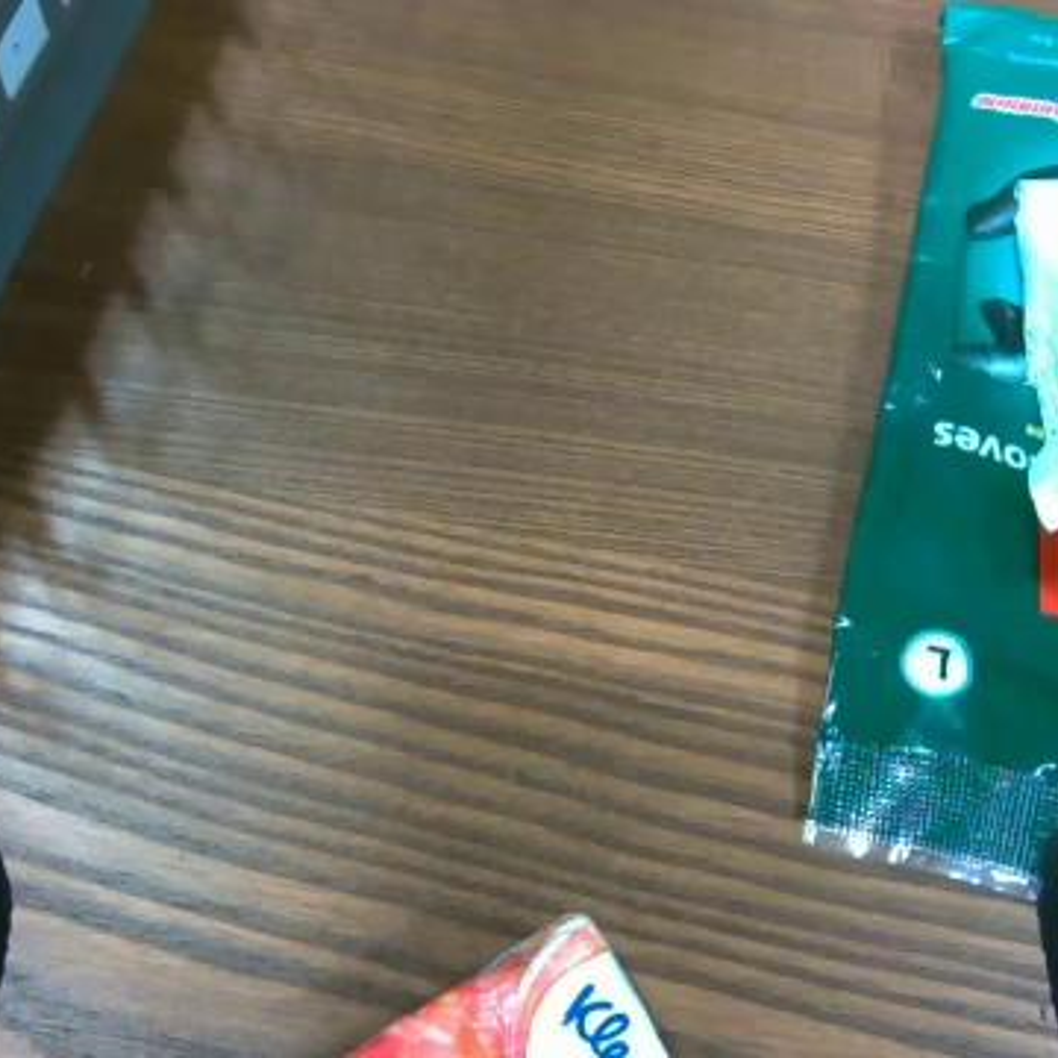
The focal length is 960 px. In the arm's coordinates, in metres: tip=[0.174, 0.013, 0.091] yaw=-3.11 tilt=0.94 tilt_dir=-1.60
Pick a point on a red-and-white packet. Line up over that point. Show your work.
Red-and-white packet: pixel (548, 1003)
Where the gripper would land: (493, 951)
Offset right in the picture ≈ 0.010 m
Offset up in the picture ≈ -0.009 m
Picture right, in the arm's axes = (cos(yaw), sin(yaw)) = (cos(-3.11), sin(-3.11)) = (-1.000, -0.032)
Picture up, in the arm's axes = (-sin(yaw), cos(yaw)) = (0.032, -1.000)
Move = offset right * picture right + offset up * picture up = 0.010 * (-1.000, -0.032) + (-0.009) * (0.032, -1.000) = (-0.010, 0.009) m
Goal = tip + move = (0.174, 0.013) + (-0.010, 0.009) = (0.164, 0.022) m
Distance to move = sqrt((-0.010)^2 + 0.009^2) = 0.013 m
Lined up before the move (within 0.02 m)? 0.013 < 0.02, so yes
